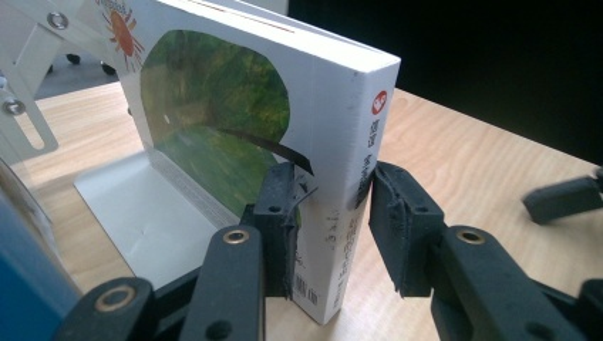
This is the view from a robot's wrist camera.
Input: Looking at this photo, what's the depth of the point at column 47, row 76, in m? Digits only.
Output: 1.737
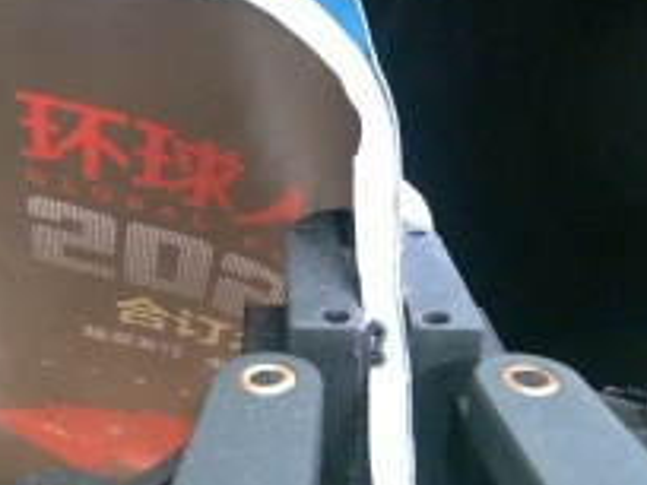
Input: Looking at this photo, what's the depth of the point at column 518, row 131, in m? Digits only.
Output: 1.451
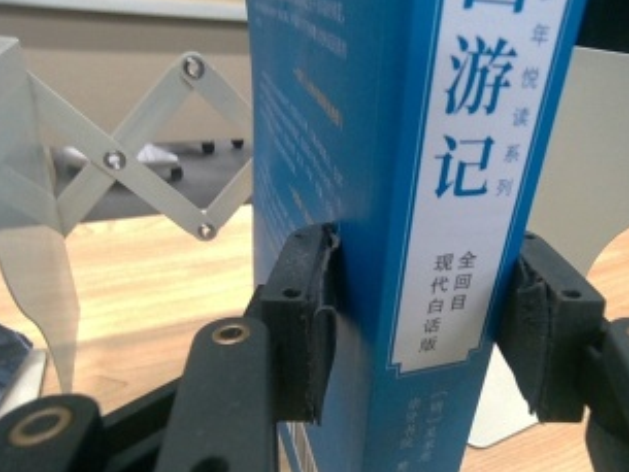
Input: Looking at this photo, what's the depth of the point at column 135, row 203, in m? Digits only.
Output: 1.818
